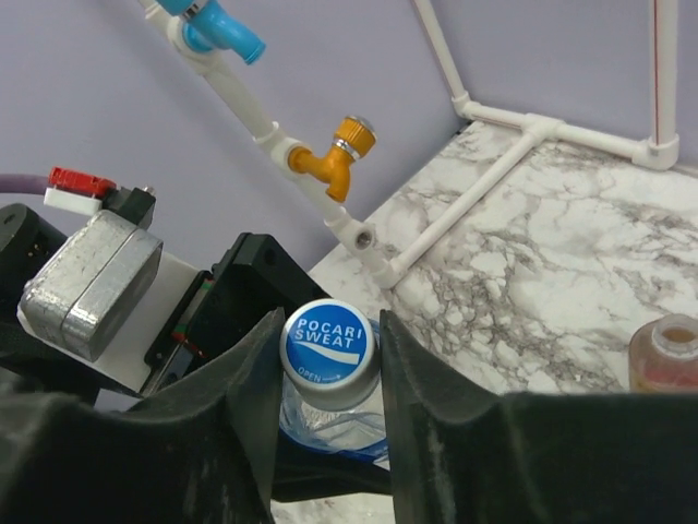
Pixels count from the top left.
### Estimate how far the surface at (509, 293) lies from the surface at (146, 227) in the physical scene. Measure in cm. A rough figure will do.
51 cm

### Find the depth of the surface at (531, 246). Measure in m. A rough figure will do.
0.60 m

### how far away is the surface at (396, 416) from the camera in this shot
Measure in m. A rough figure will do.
0.09 m

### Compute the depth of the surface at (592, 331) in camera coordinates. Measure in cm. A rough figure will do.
50 cm

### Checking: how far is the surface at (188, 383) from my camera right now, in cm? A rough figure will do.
9 cm

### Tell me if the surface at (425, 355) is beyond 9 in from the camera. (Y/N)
N

